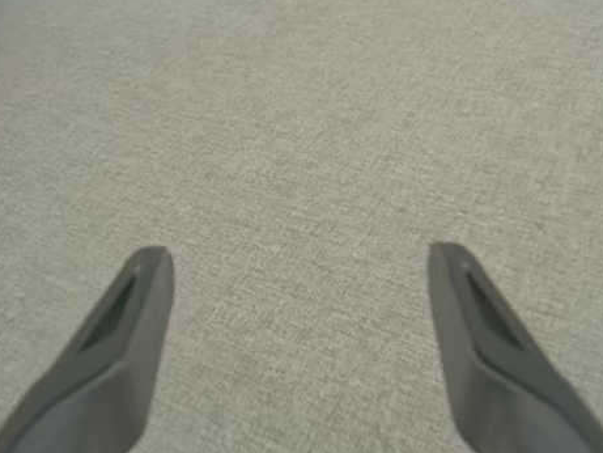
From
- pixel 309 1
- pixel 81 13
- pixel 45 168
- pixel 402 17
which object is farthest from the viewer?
pixel 81 13

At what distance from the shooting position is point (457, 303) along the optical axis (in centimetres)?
9.3

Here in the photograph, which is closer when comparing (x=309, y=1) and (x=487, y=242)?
(x=487, y=242)

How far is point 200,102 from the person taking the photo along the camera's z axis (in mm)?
272

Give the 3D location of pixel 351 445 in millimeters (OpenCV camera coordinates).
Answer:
(12, 52, 154)

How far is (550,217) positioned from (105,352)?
0.152m

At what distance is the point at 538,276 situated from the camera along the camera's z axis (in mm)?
180

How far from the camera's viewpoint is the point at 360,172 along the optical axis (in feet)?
0.730

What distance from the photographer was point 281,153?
23.8 centimetres

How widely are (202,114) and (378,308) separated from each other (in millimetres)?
126

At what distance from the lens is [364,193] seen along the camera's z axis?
21.4cm

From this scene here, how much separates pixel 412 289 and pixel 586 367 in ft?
0.156

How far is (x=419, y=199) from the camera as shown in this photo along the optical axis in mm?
209

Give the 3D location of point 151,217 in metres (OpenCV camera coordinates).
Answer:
(-0.052, -0.003, 0.223)

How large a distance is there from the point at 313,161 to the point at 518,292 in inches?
3.42

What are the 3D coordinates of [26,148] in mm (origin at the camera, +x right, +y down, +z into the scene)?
(-116, -33, 268)

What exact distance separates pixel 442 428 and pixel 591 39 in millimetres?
191

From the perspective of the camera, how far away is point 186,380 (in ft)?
0.572

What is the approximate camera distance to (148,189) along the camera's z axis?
0.235 metres

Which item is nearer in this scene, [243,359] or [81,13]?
[243,359]

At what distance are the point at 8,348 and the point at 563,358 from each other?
6.17 inches

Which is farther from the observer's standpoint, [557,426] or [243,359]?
[243,359]

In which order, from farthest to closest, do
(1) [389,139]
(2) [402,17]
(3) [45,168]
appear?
(2) [402,17] > (3) [45,168] > (1) [389,139]
